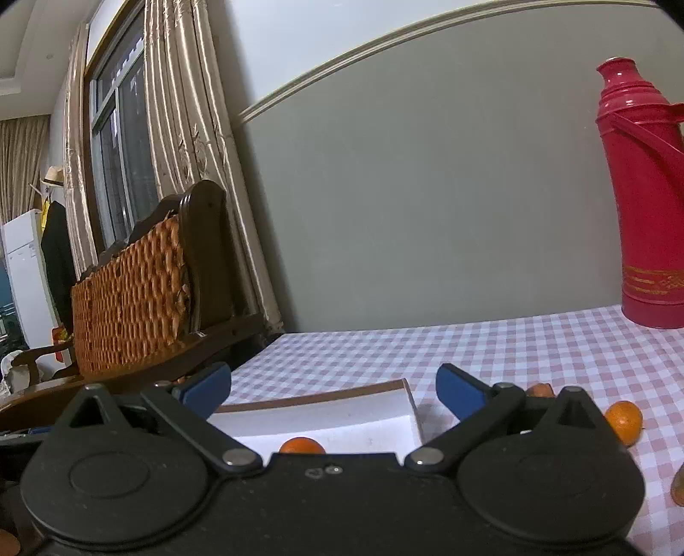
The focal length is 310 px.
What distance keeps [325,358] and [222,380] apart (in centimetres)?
41.6

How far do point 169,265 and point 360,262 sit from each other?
42.8cm

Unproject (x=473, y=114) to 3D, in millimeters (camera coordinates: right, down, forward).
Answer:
(231, -290, 437)

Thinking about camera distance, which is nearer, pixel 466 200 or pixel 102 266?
pixel 466 200

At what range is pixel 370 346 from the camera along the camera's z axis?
20.63 inches

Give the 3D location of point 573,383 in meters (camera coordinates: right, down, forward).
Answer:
(0.247, 0.098, 0.252)

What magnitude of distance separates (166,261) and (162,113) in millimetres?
449

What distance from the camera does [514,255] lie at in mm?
467

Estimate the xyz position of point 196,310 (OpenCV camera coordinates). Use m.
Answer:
(-0.291, 0.045, 0.628)

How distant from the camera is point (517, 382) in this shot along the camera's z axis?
0.298 m

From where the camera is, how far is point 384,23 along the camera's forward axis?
466mm

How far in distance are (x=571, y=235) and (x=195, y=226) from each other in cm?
72.2

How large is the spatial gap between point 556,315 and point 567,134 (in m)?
0.293

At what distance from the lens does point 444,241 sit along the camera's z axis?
528 mm

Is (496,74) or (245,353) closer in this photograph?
(496,74)

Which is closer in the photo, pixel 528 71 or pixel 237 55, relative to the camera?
pixel 528 71

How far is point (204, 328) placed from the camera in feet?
2.051

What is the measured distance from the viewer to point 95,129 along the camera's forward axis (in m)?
1.455

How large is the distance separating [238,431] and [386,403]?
169mm

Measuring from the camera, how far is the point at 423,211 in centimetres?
53.3

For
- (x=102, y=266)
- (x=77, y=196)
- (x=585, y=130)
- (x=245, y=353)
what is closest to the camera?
(x=585, y=130)

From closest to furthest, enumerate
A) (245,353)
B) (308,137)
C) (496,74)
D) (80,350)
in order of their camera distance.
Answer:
(496,74)
(308,137)
(245,353)
(80,350)

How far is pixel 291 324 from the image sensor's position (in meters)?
0.766
